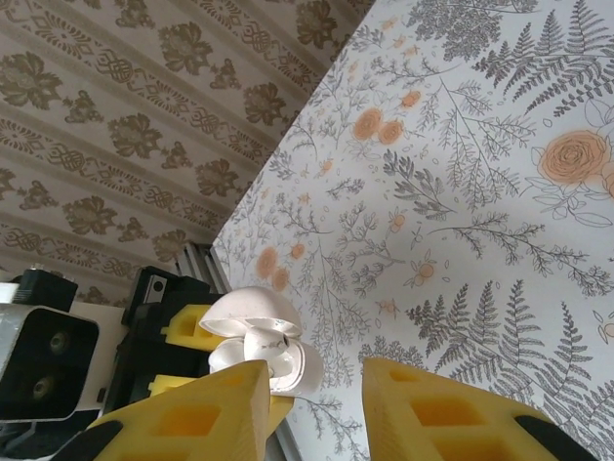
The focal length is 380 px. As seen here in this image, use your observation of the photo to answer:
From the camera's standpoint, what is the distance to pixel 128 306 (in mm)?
215

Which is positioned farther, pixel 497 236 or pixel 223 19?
pixel 223 19

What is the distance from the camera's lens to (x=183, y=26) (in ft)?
1.652

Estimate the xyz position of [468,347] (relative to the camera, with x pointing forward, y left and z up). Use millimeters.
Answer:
(264, -113, -81)

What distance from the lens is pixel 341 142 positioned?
0.451 meters

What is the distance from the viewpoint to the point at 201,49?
0.526 meters

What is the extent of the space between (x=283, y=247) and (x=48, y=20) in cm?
38.2

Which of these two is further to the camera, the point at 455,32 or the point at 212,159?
the point at 212,159

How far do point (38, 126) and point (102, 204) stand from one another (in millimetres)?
132

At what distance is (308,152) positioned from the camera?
1.616 ft

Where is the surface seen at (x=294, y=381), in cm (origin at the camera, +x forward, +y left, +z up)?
(14.1, 0.5, -5.6)

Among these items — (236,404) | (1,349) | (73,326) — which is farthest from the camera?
(73,326)

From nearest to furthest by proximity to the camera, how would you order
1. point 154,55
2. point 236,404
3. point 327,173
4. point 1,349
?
1. point 236,404
2. point 1,349
3. point 327,173
4. point 154,55

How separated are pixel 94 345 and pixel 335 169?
12.62 inches

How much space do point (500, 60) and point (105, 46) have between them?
1.498 feet

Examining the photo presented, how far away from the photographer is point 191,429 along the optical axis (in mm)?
72

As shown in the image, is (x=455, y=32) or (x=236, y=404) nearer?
(x=236, y=404)

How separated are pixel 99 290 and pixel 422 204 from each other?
0.557 metres

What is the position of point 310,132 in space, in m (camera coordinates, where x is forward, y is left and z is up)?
(0.506, -0.005, 0.130)

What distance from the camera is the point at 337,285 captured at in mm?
375

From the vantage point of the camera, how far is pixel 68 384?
0.164 meters

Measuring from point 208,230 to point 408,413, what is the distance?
2.083 feet

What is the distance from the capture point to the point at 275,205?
1.658 feet
